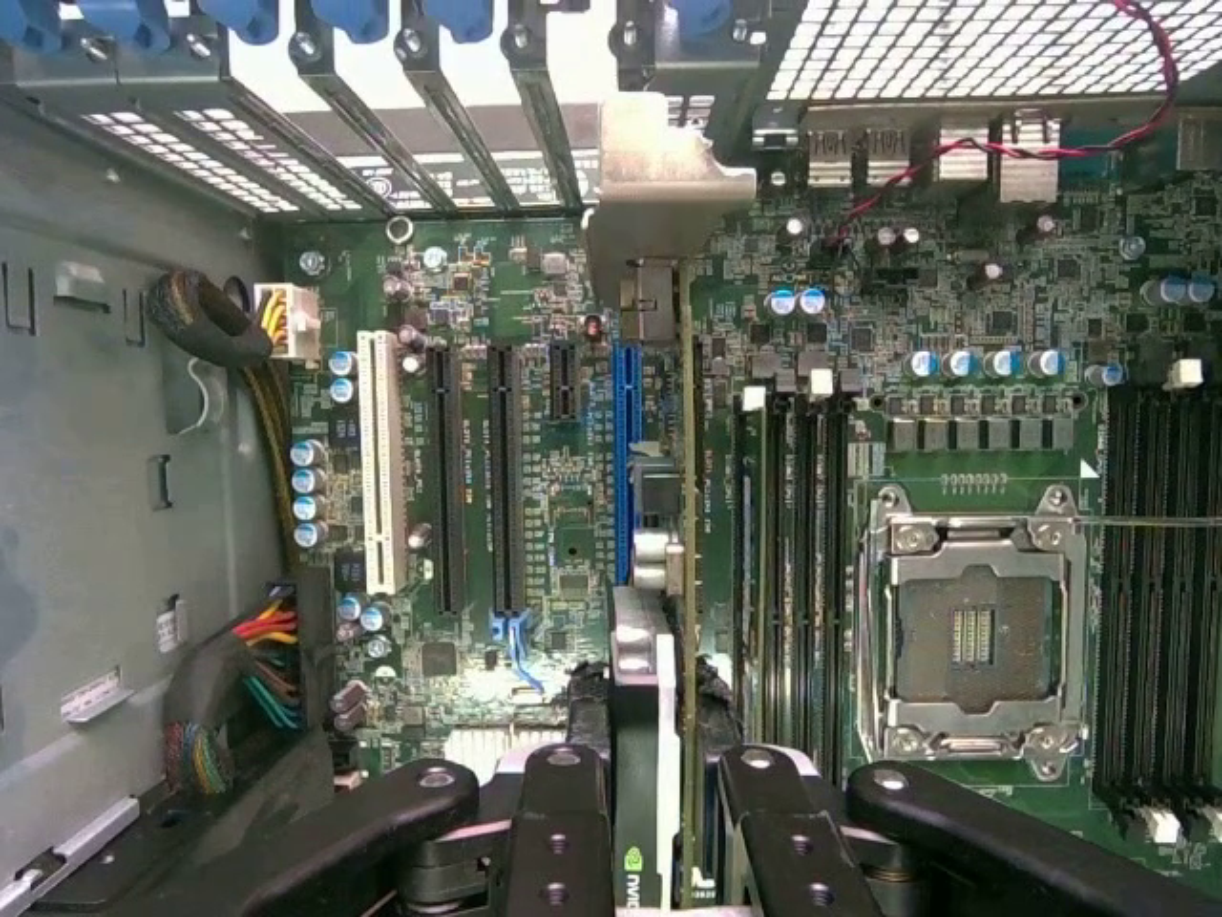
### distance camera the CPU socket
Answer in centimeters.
Roughly 25.1 centimetres

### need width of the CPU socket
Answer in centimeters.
Roughly 7.6 centimetres

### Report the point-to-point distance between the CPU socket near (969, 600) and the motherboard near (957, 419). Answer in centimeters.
Roughly 6.1 centimetres

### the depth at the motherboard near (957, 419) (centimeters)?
Roughly 24.8 centimetres

